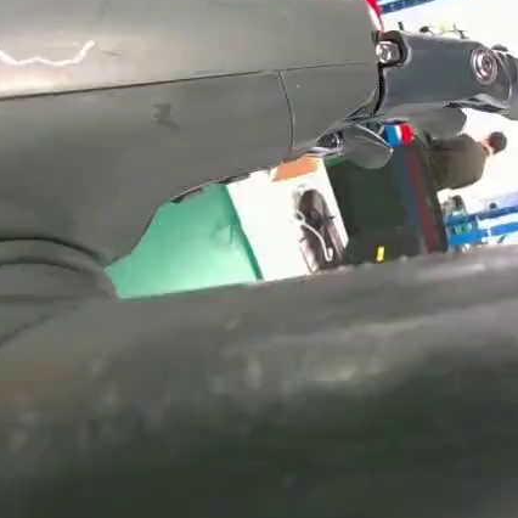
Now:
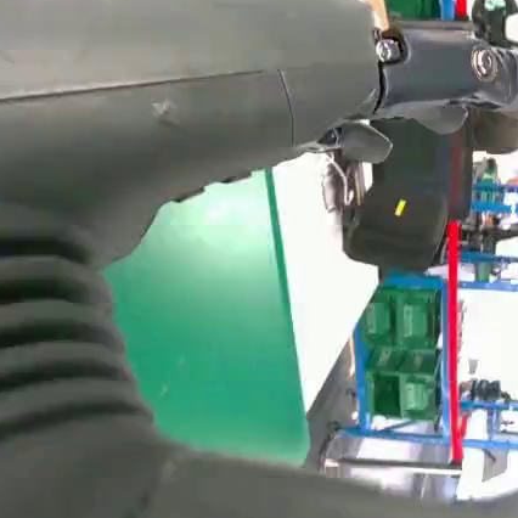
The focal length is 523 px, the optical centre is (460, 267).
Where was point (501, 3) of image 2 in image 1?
hidden
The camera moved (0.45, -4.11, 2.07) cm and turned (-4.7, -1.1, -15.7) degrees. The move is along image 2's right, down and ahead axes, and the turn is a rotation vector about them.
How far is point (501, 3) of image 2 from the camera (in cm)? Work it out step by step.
In image 1: hidden, so can't triangulate
Depth ≈ 429.6 cm
